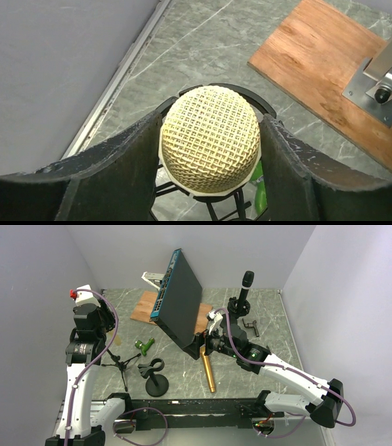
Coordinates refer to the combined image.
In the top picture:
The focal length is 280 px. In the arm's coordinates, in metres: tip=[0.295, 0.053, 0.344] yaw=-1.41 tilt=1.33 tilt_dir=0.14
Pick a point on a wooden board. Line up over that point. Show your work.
Wooden board: at (339, 76)
Spot straight below the gripper: (211, 117)
Error right in the image ≈ 0.252 m
Error up in the image ≈ 0.195 m
Image right, in the arm's axes = (cos(yaw), sin(yaw)) = (cos(-1.41), sin(-1.41)) = (0.160, -0.987)
Image up, in the arm's axes = (-sin(yaw), cos(yaw)) = (0.987, 0.160)
Move = error right × image right + error up × image up = 0.252 × (0.160, -0.987) + 0.195 × (0.987, 0.160) = (0.233, -0.218) m
New position = tip + move = (0.295, 0.053) + (0.233, -0.218) = (0.528, -0.165) m
Length of the move = √(0.233² + (-0.218)²) = 0.319 m
Lined up before moving (within 0.02 m)? 0.319 ≥ 0.02, so no
